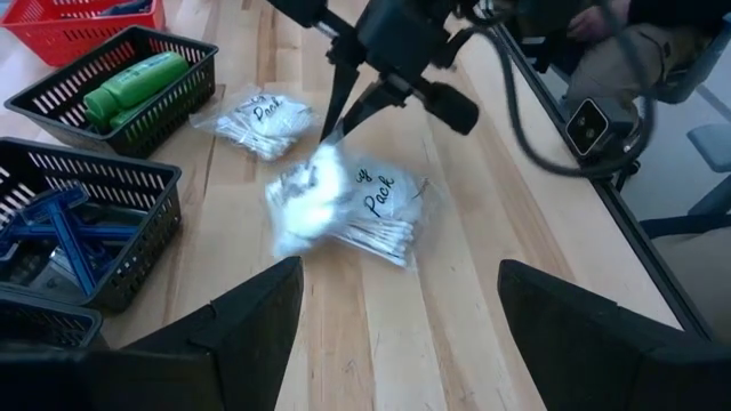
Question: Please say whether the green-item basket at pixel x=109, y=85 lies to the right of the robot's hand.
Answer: nope

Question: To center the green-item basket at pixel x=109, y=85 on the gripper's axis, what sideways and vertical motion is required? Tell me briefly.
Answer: Move 249 millimeters left and 48 millimeters up.

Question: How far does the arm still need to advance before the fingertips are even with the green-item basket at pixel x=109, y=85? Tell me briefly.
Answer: Approximately 256 millimeters.

